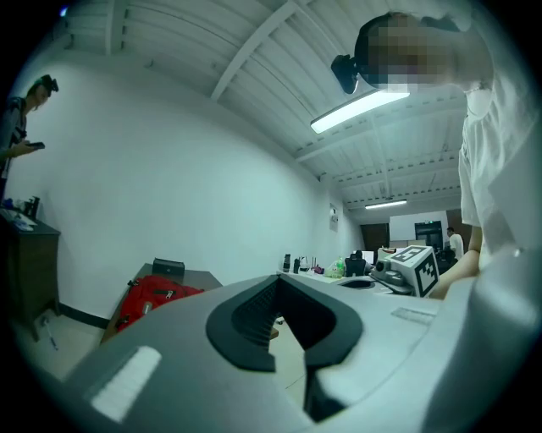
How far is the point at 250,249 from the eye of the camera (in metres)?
1.471

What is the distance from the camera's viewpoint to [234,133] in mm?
1418

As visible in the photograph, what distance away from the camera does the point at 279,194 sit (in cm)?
186.9

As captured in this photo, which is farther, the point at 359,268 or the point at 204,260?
the point at 359,268

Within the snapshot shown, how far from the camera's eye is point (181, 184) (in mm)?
1023

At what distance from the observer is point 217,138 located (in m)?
1.267

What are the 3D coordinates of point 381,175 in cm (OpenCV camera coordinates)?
(241.7, -90.2, 229.2)

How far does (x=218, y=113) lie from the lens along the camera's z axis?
4.153 feet

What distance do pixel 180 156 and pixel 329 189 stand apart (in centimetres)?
269.3

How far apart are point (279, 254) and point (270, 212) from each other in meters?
0.610

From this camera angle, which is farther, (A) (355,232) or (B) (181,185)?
(A) (355,232)

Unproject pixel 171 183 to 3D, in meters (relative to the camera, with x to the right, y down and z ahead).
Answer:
(-0.921, -0.288, 0.963)

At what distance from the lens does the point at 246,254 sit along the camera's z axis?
1433 mm

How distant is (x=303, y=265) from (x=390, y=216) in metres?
4.431

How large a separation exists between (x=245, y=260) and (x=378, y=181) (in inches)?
122.95

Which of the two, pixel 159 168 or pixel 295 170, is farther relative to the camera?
pixel 295 170

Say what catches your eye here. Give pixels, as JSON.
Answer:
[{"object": "backpack", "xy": [152, 295]}]

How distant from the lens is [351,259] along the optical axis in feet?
8.416
